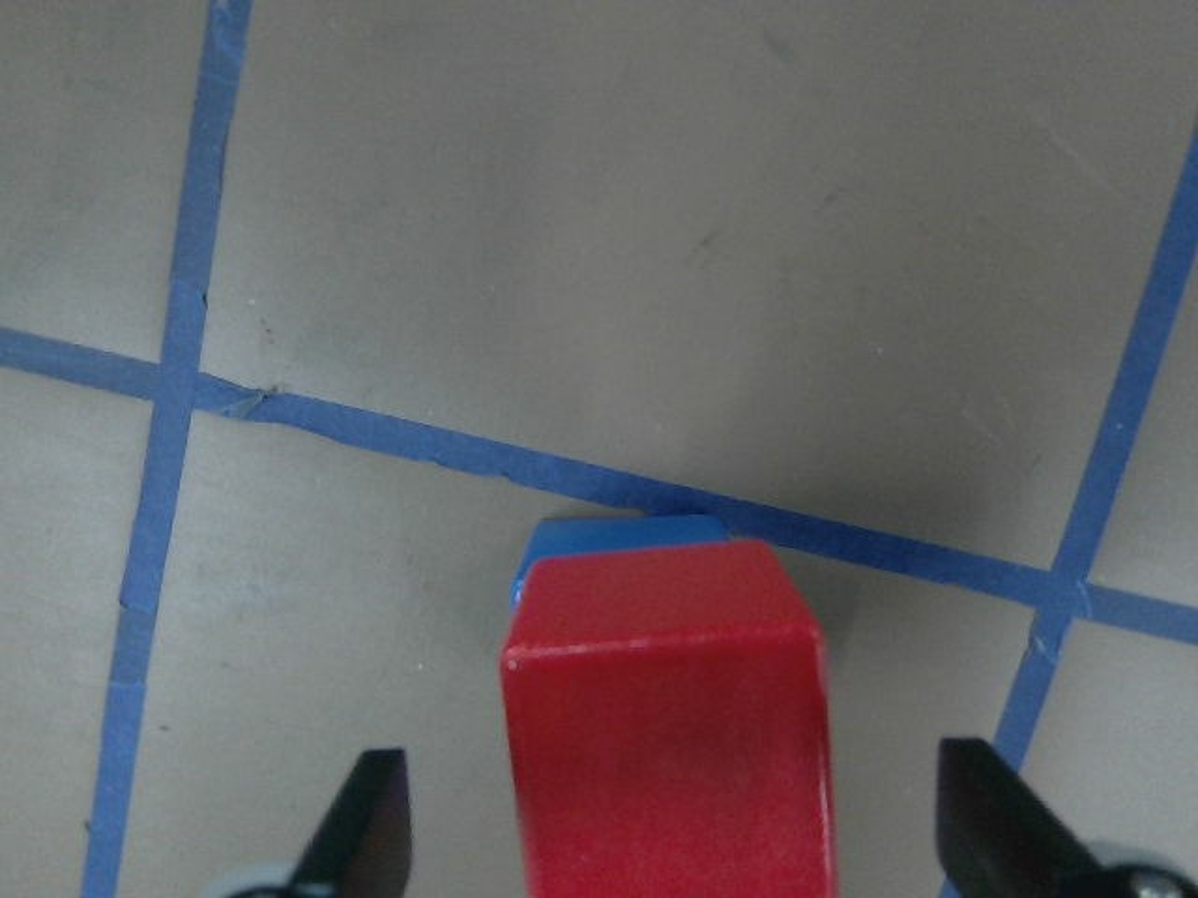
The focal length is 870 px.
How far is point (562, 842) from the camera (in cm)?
13.6
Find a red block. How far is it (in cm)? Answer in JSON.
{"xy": [665, 732], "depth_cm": 13.3}
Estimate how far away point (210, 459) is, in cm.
22.6
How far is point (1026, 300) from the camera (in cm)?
21.6
